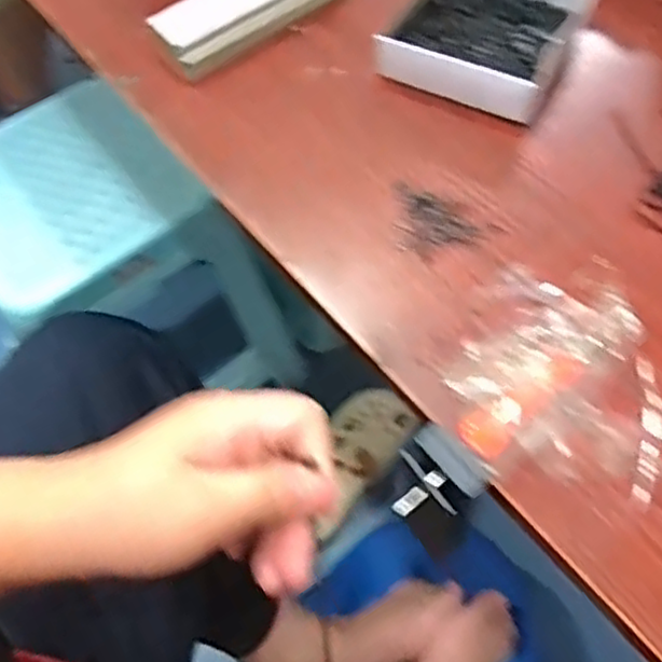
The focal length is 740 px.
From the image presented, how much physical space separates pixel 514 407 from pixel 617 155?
0.170m

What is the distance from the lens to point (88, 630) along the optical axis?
0.569 m

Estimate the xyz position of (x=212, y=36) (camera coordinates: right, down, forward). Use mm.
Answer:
(-73, -182, 443)

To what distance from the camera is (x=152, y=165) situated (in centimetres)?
78.7

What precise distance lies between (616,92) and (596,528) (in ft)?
0.853

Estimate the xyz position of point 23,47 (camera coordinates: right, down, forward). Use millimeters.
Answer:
(-612, -564, 1438)

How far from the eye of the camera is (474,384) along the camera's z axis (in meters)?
0.345

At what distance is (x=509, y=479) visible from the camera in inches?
12.74

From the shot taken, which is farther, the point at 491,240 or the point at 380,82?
the point at 380,82

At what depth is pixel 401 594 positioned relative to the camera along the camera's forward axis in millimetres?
810

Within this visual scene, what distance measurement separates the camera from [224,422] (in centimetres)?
30.3

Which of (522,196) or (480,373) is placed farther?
(522,196)

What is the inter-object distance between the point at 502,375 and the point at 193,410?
0.465 feet

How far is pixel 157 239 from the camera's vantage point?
0.740 m

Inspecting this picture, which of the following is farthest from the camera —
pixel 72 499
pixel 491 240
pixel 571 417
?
pixel 491 240

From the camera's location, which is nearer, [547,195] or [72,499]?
[72,499]

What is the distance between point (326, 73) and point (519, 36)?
121 mm

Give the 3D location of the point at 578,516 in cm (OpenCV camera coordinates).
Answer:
(10.4, 7.7, 31.7)

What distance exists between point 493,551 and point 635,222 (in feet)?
1.869

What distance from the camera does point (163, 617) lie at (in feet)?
1.924

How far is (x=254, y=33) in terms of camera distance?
453 mm

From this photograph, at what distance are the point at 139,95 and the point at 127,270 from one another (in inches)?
12.88

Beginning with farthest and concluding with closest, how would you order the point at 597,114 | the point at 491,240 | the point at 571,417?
the point at 597,114, the point at 491,240, the point at 571,417
